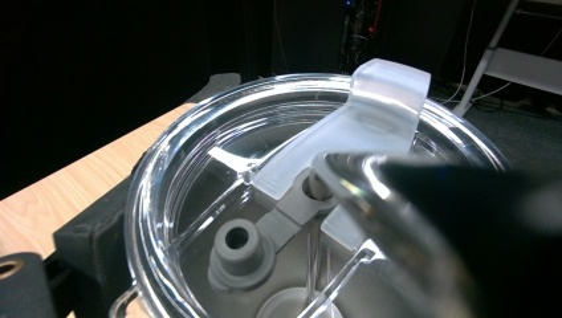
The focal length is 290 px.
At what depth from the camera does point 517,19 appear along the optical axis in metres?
1.391

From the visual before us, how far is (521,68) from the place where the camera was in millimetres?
1399

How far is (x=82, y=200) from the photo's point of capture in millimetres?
449

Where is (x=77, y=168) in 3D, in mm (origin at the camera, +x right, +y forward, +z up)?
(-356, 502, -18)

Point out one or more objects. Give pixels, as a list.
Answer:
- grey stopper [239, 255]
- clear lid [219, 179]

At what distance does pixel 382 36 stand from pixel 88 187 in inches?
71.43

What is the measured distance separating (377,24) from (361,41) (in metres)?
0.147

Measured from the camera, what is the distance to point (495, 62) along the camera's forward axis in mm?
1452

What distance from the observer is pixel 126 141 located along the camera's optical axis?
1.826 feet

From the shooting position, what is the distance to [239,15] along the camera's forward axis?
4.987ft

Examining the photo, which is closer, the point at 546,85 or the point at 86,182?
the point at 86,182

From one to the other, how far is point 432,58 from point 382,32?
1.214 ft

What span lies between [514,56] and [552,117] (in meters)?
0.540

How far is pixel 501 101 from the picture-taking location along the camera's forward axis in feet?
5.588

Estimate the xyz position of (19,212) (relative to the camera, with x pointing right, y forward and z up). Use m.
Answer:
(-0.397, 0.434, -0.082)

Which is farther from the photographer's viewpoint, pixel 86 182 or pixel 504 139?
pixel 504 139

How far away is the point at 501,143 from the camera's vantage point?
1467mm

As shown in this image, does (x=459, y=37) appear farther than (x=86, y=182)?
Yes
